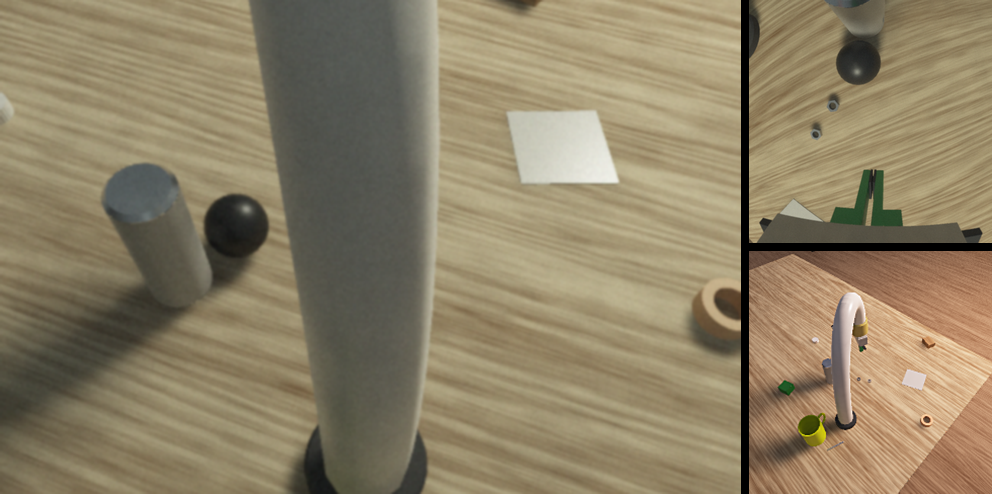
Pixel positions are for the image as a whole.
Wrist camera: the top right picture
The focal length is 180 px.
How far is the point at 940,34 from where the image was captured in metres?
0.231

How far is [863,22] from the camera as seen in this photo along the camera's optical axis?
0.158 m

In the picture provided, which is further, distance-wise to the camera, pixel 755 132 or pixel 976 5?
pixel 755 132

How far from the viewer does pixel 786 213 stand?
1.091 feet

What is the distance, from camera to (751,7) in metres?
0.234

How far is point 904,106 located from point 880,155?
0.275ft

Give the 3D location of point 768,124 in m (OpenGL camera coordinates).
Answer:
(-0.176, -0.005, -0.284)

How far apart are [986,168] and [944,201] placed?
0.330ft

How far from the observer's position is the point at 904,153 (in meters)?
0.281

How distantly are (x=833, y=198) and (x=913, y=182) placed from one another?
0.481 ft

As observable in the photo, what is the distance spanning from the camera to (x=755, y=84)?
0.268m

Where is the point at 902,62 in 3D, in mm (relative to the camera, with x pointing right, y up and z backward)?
(44, 82, -246)

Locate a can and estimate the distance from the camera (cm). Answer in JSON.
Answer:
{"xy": [860, 15], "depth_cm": 13.8}

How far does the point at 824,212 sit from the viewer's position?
0.324m

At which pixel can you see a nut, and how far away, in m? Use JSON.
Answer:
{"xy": [814, 136], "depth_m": 0.278}

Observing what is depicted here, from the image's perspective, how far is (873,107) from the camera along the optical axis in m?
0.265

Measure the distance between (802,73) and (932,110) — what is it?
202 mm

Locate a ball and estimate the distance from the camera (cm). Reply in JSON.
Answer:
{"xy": [858, 62], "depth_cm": 19.6}
